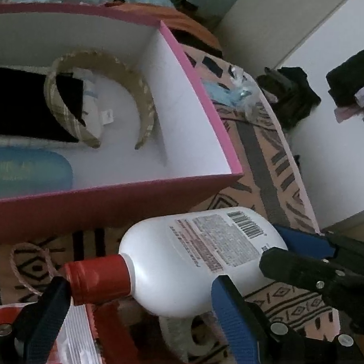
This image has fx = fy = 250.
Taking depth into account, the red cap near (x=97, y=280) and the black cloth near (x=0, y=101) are 20.5 centimetres apart.
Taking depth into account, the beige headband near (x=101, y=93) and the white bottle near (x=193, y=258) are 24.4 centimetres apart.
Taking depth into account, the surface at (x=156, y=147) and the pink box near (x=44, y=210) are 17.4 centimetres apart.
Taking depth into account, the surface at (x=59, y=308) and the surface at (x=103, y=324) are 7.3 centimetres apart.
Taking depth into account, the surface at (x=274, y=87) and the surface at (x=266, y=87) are 5.1 centimetres apart.
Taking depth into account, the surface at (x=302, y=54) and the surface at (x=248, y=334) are 173.5 centimetres apart.
